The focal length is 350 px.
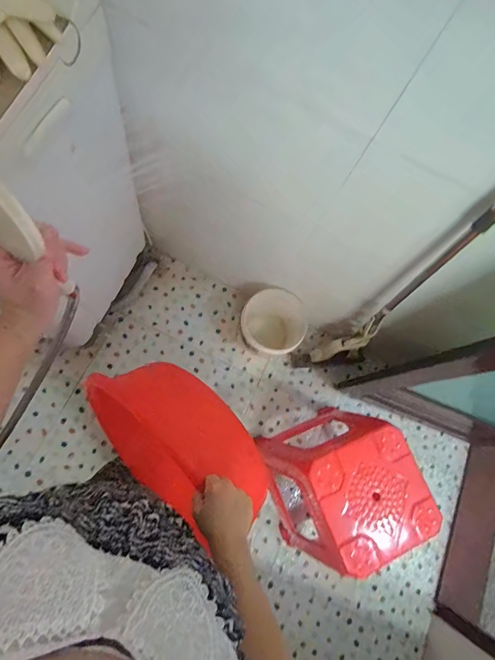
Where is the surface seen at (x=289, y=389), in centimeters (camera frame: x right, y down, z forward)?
(16.3, 23.4, 136.4)

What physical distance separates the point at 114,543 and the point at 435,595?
4.815 ft

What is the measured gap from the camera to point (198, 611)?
0.815 ft

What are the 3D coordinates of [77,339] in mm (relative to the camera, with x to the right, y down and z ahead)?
(-569, 32, 1168)

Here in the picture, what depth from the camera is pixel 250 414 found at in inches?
52.16

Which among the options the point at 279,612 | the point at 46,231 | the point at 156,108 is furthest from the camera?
the point at 279,612

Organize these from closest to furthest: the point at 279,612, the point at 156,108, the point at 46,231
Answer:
the point at 46,231
the point at 156,108
the point at 279,612

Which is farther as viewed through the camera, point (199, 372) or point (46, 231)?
point (199, 372)

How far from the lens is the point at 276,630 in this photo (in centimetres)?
112.9

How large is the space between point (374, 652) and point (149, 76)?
1.78 meters

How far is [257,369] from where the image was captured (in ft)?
4.49

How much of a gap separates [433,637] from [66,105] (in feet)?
6.04

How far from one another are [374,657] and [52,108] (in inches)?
68.25

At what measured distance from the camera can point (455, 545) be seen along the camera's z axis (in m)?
1.30

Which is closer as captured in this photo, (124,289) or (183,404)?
(183,404)

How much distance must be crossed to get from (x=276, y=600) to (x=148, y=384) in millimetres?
913

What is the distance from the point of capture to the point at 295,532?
1216 millimetres

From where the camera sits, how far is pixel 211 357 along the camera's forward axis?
1.35 meters

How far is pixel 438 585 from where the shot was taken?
126.1cm

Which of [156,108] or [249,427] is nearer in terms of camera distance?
[156,108]

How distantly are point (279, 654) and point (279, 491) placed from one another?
1.570ft

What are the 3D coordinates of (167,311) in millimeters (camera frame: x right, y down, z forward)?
(-313, -74, 1371)

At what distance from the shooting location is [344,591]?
1.20 m
